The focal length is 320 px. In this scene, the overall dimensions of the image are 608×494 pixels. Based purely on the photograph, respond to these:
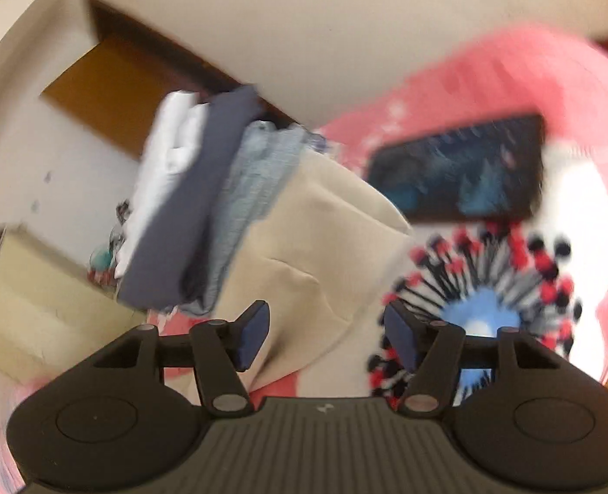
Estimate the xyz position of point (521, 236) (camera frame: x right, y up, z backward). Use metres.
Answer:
(0.102, 0.004, -0.129)

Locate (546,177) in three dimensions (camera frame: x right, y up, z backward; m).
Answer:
(0.120, 0.034, -0.125)

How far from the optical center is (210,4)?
3.524 ft

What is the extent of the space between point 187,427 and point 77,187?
270.2cm

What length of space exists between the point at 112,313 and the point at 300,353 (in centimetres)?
225.4

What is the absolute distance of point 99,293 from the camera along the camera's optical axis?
6.349ft

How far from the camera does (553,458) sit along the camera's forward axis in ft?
0.110

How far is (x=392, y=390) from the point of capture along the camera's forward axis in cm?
15.2

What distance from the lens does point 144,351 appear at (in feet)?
0.247

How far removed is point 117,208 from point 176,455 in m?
2.557

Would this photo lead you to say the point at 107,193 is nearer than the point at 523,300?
No

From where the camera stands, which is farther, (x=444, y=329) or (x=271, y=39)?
(x=271, y=39)

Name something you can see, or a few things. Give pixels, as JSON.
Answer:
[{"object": "dark phone", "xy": [459, 174]}, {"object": "sleeve cuff", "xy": [320, 242]}]

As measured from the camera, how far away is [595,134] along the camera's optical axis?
0.103 meters

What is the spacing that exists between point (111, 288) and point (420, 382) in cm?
244.3

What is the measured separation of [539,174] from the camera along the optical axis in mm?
125

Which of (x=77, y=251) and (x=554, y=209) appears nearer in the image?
(x=554, y=209)

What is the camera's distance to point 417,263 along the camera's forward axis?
181mm
